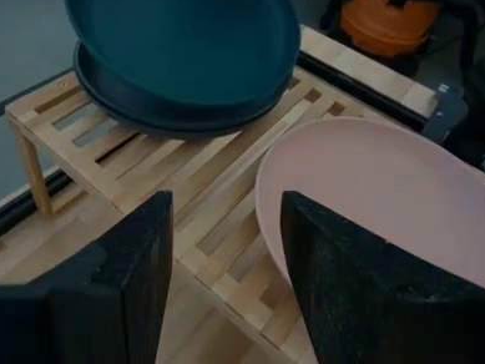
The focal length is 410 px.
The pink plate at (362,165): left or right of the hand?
right

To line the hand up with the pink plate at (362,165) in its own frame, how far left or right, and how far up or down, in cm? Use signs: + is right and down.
(12.5, 7.5)

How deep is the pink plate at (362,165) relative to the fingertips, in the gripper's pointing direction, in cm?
21.1

